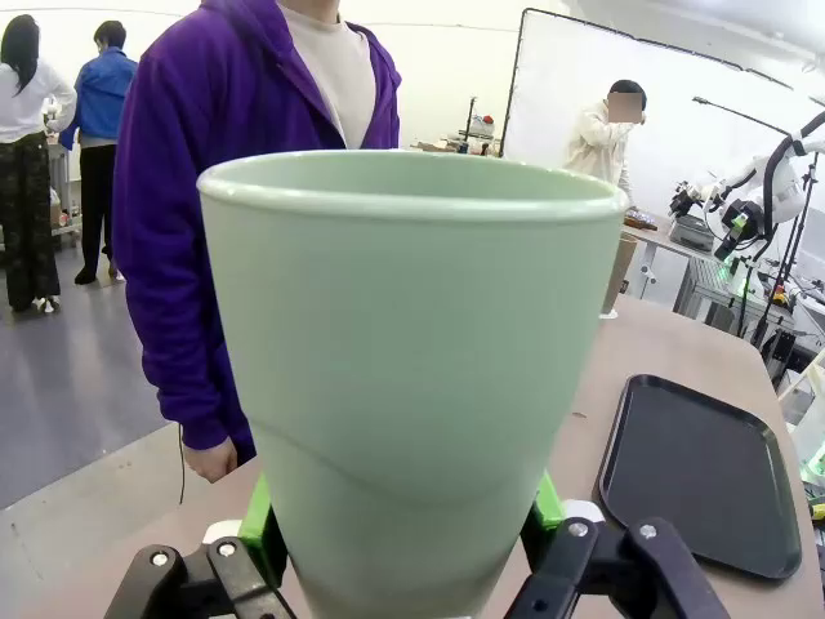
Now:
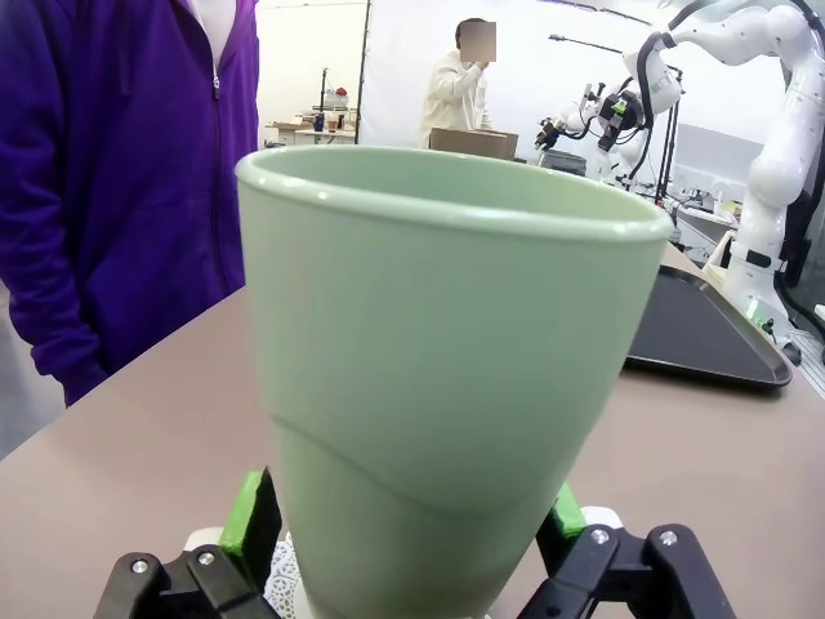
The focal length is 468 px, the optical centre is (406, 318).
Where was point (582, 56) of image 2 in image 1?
[725, 117]
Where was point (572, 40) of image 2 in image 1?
[715, 105]
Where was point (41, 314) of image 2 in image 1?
[172, 373]
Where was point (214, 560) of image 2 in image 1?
on the gripper
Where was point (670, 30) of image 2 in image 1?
[802, 137]
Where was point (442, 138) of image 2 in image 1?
hidden
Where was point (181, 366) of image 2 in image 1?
hidden
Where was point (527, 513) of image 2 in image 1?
on the gripper
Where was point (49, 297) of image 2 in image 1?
[181, 361]
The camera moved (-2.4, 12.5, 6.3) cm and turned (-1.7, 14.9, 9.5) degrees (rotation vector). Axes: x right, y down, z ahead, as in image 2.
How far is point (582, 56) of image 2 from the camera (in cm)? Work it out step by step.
Match in image 1: (725, 117)
Lens distortion: too large to triangulate
Estimated depth ≈ 284.0 cm
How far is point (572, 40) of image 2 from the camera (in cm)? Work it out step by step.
Match in image 1: (715, 105)
Lens distortion: too large to triangulate
Estimated depth ≈ 279.7 cm
